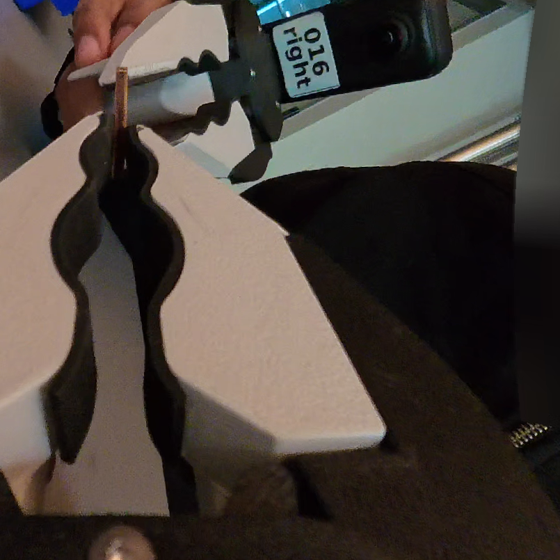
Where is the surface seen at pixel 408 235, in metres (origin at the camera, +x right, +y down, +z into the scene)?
(0.077, -0.034, 0.390)

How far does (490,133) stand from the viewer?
3.44 metres

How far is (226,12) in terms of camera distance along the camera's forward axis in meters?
0.24

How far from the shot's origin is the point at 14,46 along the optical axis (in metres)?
0.33

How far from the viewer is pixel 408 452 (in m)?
0.07

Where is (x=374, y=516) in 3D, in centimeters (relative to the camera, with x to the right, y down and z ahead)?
(0.8, 2.3, 6.7)

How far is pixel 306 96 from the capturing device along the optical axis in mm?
298

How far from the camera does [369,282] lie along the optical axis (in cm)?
37.4

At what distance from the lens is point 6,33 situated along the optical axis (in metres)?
0.32

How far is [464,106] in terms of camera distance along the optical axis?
10.931ft

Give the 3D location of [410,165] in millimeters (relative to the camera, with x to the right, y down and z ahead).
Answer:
(92, -91, 448)

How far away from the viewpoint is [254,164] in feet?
0.84
